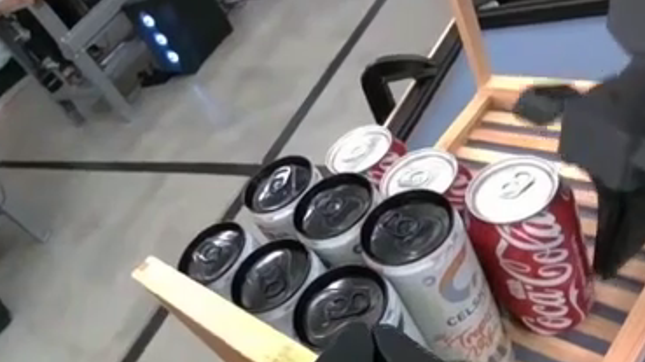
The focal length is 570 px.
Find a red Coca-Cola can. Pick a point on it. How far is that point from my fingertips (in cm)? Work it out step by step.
Where the fingertips would meet: at (367, 349), depth ≈ 11.0 cm
Red Coca-Cola can: at (525, 226), depth ≈ 32.6 cm
Forward = object depth - fingertip depth = 32.6 - 11.0 = 21.6 cm
Right of the fingertips ≈ 11.2 cm
Down from the fingertips ≈ -3.3 cm
Total distance = √(forward² + right² + down²) = √(21.6² + 11.2² + (-3.3)²) = 24.6 cm
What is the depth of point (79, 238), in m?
2.483
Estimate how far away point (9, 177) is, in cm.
336.4
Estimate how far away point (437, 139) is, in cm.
61.0
